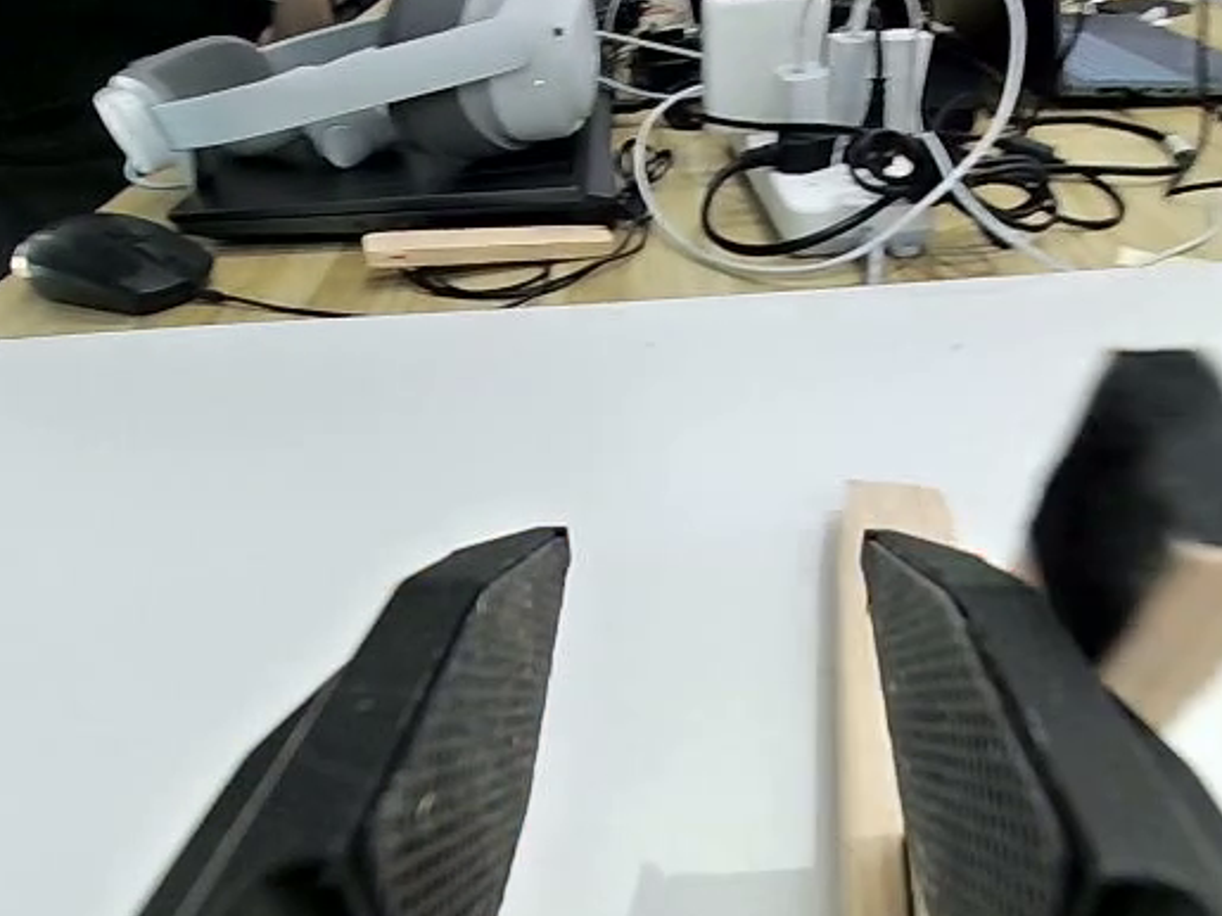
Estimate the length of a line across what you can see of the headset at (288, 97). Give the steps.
Actual span ≈ 29.4 cm
Edge pixels: (120, 144), (594, 14)
Span in pixels = sqrt((594 - 120)^2 + (144 - 14)^2) = 492 px
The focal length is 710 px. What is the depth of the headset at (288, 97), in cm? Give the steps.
Depth = focal length * actual span / span in pixels = 710 * 29.4 / 492 = 42.4 cm
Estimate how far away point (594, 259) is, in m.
0.440
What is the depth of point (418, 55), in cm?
40.8
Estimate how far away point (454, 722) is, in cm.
6.4
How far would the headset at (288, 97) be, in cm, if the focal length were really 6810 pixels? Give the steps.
Depth = focal length * actual span / span in pixels = 6810 * 29.4 / 492 = 406.9 cm
